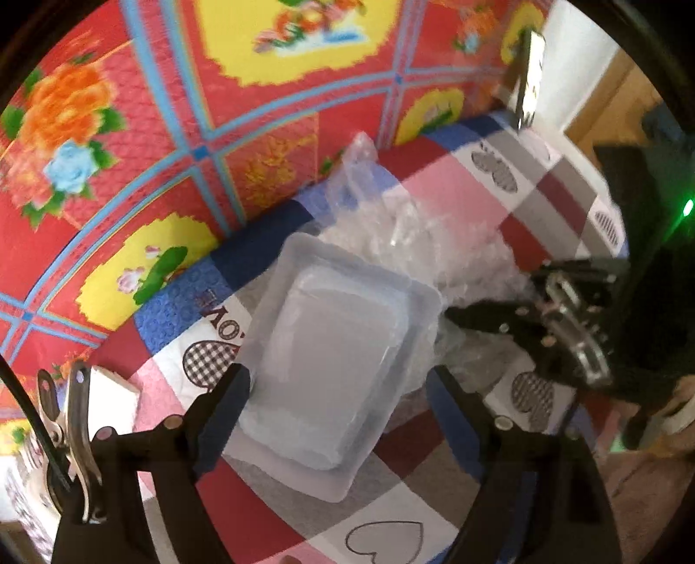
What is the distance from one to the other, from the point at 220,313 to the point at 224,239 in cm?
5.6

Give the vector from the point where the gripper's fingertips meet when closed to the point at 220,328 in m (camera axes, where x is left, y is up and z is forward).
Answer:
(0.072, 0.015, 0.024)

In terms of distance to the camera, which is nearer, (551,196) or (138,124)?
(138,124)

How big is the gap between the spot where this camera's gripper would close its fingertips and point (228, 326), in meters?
0.07

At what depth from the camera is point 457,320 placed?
0.14m

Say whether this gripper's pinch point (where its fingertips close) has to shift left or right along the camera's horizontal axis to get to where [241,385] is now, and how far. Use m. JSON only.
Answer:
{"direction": "left", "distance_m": 0.038}

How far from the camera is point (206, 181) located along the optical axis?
12.6 cm

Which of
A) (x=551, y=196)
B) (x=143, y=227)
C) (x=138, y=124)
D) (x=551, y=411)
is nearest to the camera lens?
(x=138, y=124)

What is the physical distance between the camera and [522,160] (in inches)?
8.78

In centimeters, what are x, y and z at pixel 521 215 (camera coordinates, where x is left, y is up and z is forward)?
(-17.0, 7.5, 19.4)

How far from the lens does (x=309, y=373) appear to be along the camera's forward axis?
0.359ft

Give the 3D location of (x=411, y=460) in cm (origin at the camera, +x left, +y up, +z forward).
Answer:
(-4.5, -9.8, 13.4)

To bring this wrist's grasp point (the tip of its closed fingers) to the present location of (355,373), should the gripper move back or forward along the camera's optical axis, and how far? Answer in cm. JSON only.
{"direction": "back", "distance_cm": 2.3}

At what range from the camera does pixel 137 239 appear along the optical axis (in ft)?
0.39

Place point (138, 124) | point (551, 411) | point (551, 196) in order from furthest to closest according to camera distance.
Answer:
point (551, 196)
point (551, 411)
point (138, 124)

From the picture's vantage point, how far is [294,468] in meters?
0.10

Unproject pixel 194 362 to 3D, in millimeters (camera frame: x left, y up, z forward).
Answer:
(89, -41, 147)

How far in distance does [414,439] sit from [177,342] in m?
0.16

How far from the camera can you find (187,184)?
4.66 inches

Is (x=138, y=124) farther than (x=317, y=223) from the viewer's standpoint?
No

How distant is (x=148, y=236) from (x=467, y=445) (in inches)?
7.03

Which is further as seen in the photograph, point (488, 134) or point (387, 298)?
point (488, 134)

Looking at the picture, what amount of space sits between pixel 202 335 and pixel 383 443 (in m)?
0.13

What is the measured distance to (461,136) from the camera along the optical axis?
0.22 meters

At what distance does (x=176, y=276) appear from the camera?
16.7cm

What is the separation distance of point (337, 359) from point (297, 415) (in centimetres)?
3.1

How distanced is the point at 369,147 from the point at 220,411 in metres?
0.19
